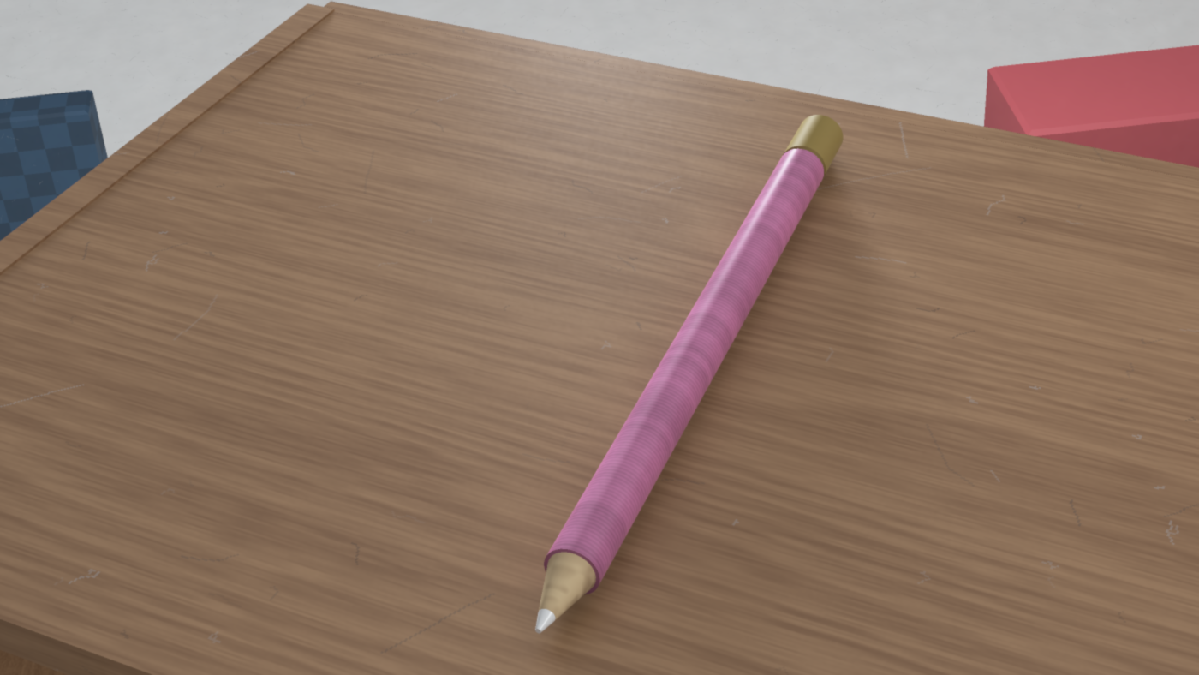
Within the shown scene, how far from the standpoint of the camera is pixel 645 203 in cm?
34.0

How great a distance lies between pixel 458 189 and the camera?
0.347 metres

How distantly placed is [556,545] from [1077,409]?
82 millimetres

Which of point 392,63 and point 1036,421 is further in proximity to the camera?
point 392,63

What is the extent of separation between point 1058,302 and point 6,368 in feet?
0.537

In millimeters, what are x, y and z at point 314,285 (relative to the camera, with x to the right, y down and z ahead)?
(-46, -8, 325)

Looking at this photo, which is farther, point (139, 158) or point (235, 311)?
point (139, 158)

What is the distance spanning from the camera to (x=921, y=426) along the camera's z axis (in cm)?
28.8

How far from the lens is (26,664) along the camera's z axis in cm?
36.3

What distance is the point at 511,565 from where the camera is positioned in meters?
0.268

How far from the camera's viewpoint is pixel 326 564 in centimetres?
27.1

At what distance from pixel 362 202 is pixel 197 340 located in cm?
4.5

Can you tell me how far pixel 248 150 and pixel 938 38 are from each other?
3.086 meters

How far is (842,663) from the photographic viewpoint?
251mm

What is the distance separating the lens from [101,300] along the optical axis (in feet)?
1.066

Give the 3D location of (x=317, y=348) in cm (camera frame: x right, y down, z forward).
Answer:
(-4.4, 0.2, 31.1)

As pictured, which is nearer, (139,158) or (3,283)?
(3,283)
